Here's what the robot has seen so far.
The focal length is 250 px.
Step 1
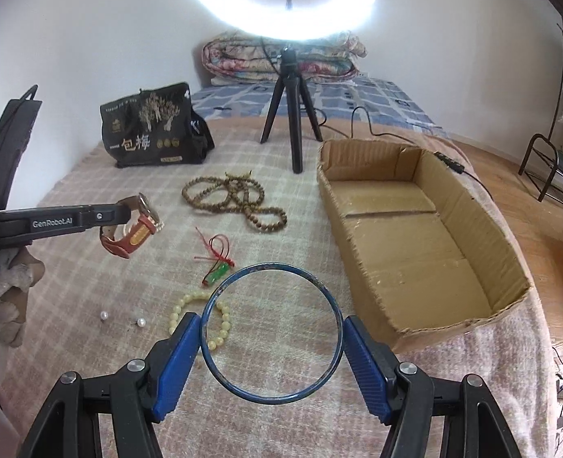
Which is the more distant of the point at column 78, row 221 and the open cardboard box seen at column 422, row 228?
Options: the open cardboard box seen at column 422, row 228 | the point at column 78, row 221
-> the open cardboard box seen at column 422, row 228
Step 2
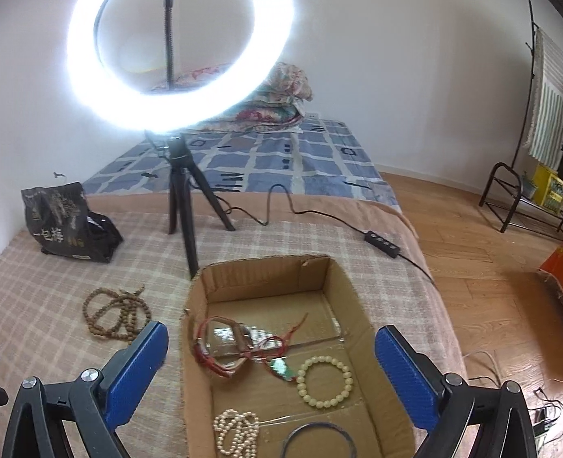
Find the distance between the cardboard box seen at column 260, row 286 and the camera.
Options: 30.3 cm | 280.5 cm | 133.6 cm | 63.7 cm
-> 30.3 cm
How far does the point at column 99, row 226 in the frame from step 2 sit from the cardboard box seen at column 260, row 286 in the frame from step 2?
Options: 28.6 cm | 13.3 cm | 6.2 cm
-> 28.6 cm
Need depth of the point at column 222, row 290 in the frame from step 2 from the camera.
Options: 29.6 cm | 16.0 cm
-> 29.6 cm
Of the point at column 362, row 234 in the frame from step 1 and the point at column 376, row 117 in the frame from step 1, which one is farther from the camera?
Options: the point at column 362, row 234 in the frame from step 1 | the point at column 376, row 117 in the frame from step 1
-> the point at column 376, row 117 in the frame from step 1
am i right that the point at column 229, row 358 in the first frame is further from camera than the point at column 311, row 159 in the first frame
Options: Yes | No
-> No
